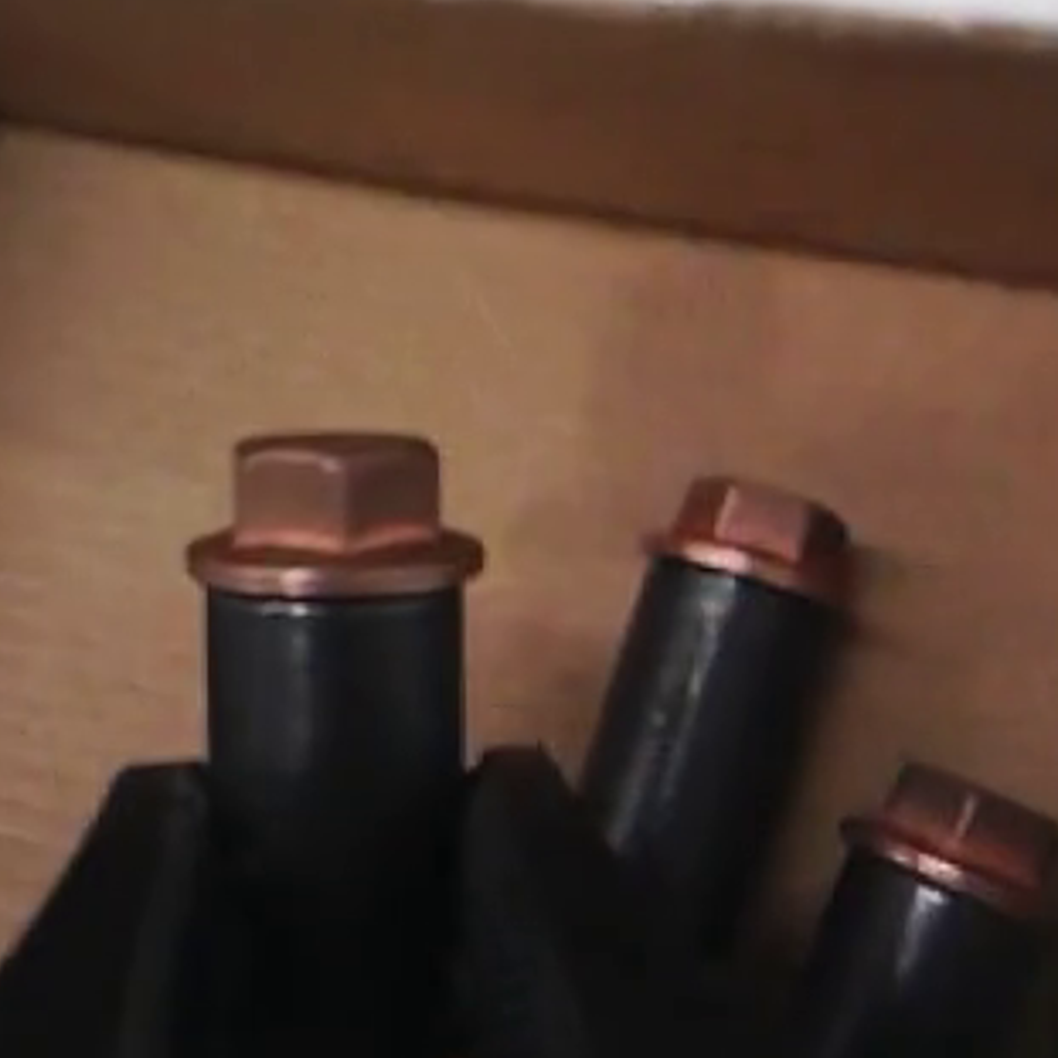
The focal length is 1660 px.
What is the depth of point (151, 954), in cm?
9.4
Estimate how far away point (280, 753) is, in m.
0.108
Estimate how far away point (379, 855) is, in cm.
10.8
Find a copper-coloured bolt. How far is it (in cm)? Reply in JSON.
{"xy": [338, 508], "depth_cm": 10.7}
